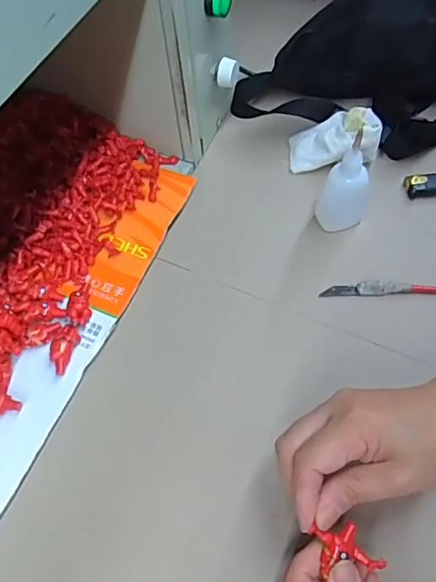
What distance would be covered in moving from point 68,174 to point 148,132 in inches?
3.46

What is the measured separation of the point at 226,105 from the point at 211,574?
423 mm

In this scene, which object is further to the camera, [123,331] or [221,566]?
[123,331]

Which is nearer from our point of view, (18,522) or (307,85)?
(18,522)

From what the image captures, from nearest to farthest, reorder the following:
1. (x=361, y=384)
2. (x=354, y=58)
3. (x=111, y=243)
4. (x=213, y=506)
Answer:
(x=213, y=506) < (x=361, y=384) < (x=111, y=243) < (x=354, y=58)

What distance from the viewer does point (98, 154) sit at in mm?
481

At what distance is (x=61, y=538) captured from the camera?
0.349 meters

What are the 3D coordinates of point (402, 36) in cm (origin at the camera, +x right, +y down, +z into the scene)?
(17.5, -24.2, 48.8)

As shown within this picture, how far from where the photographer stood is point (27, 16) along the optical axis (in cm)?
24.3

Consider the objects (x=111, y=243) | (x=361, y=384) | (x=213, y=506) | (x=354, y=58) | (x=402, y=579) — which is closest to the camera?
(x=402, y=579)

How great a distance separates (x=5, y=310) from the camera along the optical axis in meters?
0.402

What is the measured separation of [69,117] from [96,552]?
1.213ft

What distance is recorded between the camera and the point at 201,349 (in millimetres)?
423

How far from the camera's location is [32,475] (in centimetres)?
36.5

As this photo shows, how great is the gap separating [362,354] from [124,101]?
0.308 metres

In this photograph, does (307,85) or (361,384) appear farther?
(307,85)

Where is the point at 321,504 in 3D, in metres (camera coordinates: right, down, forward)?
(0.058, 0.121, 0.297)

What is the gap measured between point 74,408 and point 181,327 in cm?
10.4

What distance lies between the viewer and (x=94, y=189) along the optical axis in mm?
470

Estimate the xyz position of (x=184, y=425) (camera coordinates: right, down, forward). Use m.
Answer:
(-0.026, 0.102, 0.397)

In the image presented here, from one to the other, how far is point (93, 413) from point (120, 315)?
80 mm

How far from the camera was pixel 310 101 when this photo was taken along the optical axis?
50.5 centimetres

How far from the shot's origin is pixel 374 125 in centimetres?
47.9
